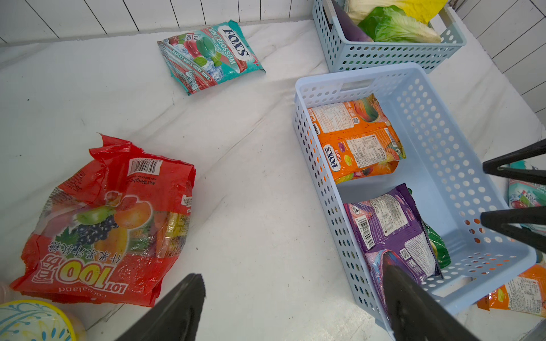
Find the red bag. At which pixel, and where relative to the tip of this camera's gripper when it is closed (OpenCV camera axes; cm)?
(109, 218), offset (-18.7, -0.2, 11.1)

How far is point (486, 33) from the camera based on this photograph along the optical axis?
55.7 cm

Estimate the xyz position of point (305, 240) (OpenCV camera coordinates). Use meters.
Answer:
(0.036, 0.100, 0.298)

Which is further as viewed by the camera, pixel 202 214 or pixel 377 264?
pixel 202 214

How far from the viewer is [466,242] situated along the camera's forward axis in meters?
0.331

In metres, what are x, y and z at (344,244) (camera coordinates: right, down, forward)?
(0.086, 0.095, 0.268)

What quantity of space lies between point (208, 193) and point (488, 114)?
0.667 m

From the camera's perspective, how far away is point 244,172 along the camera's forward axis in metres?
0.315

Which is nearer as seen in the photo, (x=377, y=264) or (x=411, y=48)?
(x=377, y=264)

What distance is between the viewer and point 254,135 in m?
0.340

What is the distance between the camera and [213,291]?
25.7cm

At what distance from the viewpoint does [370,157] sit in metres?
0.313

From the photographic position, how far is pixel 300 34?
1.453 feet

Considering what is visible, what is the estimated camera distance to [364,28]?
409 mm

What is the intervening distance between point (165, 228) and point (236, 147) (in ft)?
0.510

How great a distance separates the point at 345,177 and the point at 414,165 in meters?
0.170

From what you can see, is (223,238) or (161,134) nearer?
(223,238)

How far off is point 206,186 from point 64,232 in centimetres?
15.1
